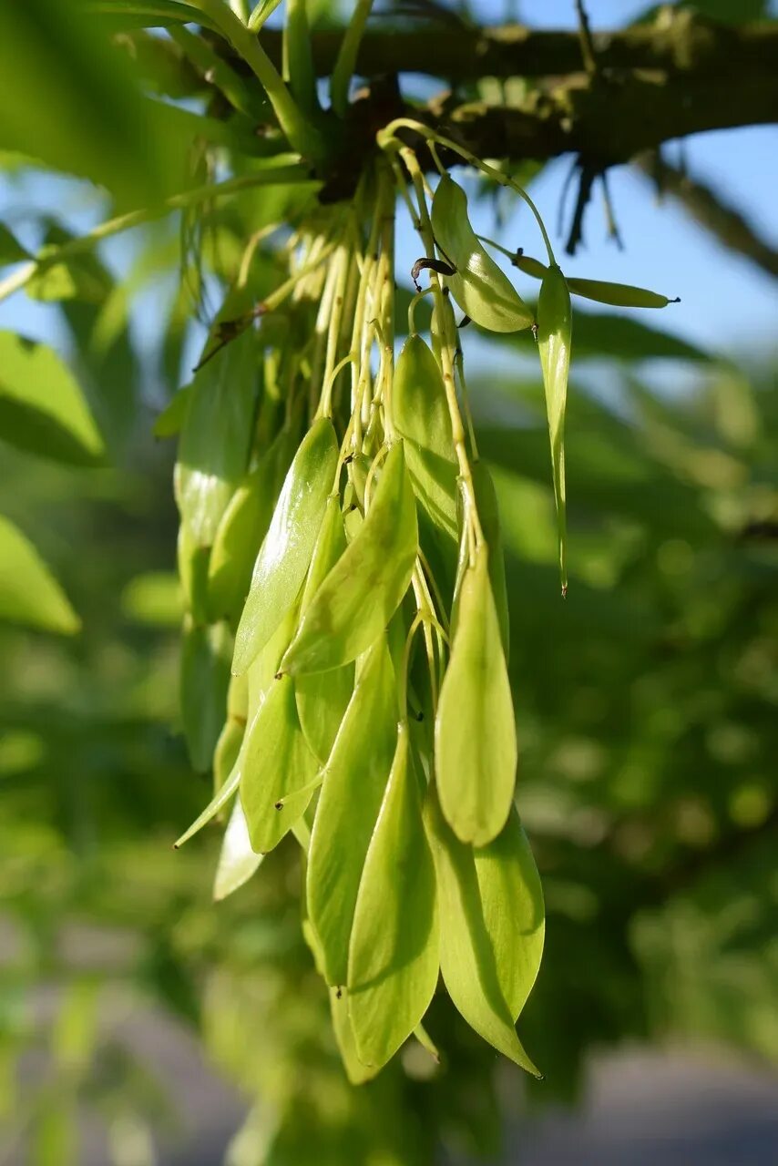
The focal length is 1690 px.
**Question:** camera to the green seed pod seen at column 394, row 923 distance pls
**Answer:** About 18.4 centimetres.

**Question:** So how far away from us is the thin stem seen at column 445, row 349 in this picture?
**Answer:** About 20.2 centimetres.

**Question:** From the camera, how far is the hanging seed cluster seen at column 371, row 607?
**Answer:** About 18.3 centimetres.

